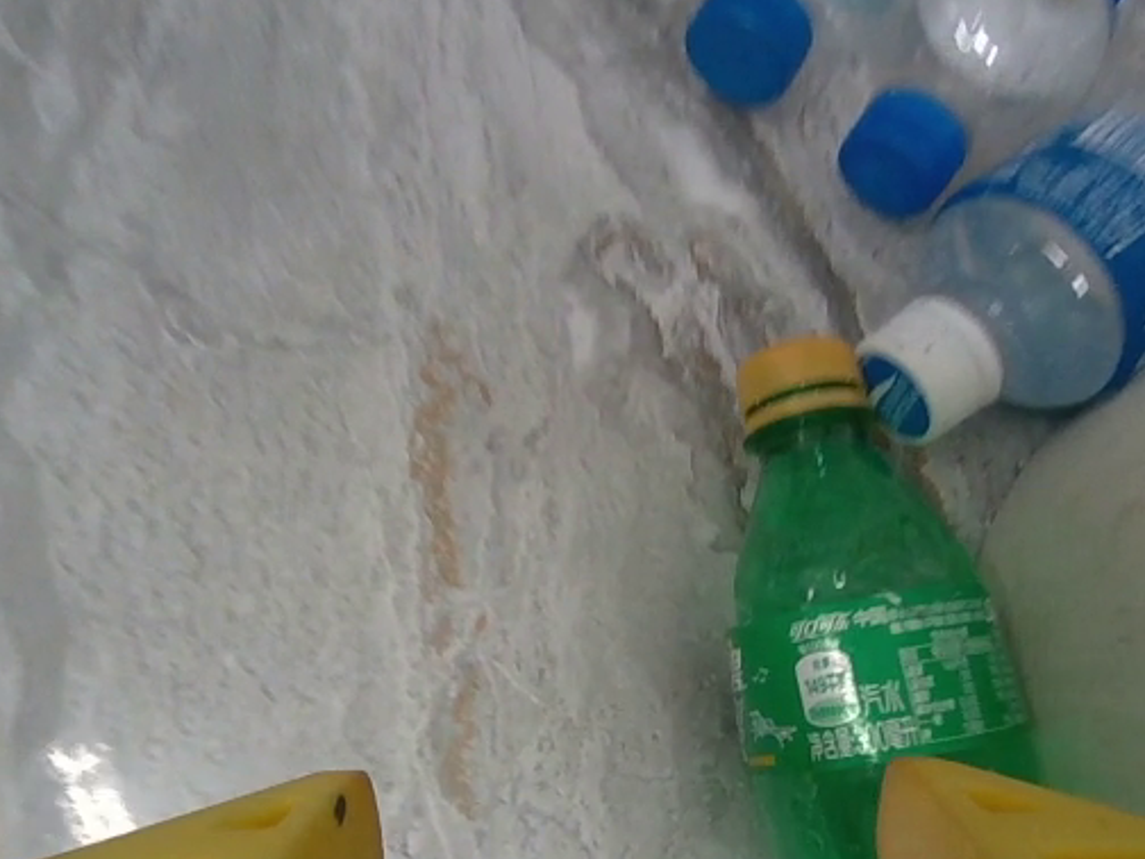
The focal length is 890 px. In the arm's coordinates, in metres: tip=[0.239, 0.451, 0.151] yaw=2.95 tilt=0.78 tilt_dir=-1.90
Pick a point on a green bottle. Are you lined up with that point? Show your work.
Green bottle: pixel (871, 701)
Going straight down, the gripper lands at: (562, 789)
Error right in the image ≈ 0.055 m
Error up in the image ≈ 0.015 m
Image right, in the arm's axes = (cos(yaw), sin(yaw)) = (cos(2.95), sin(2.95)) = (-0.982, 0.190)
Image up, in the arm's axes = (-sin(yaw), cos(yaw)) = (-0.190, -0.982)
Move = error right * image right + error up * image up = 0.055 * (-0.982, 0.190) + 0.015 * (-0.190, -0.982) = (-0.057, -0.004) m
New position = tip + move = (0.239, 0.451) + (-0.057, -0.004) = (0.182, 0.447) m
Length of the move = sqrt((-0.057)^2 + (-0.004)^2) = 0.057 m
Lined up (within 0.02 m)? 0.057 >= 0.02, so no
